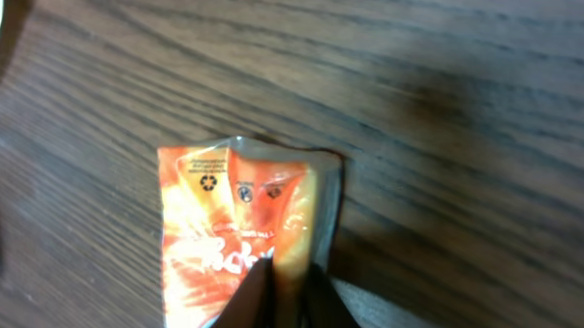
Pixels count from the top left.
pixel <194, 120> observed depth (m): 0.115
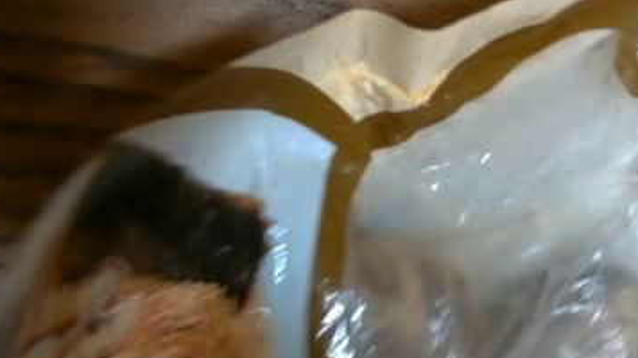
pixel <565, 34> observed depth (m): 0.098
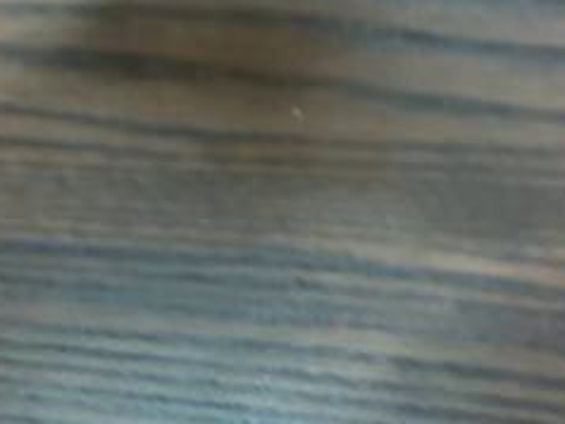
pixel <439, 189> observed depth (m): 0.135
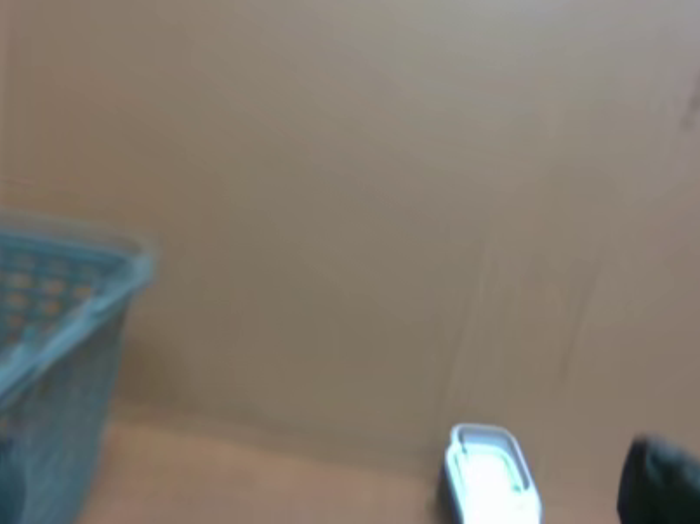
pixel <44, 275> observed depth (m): 0.578
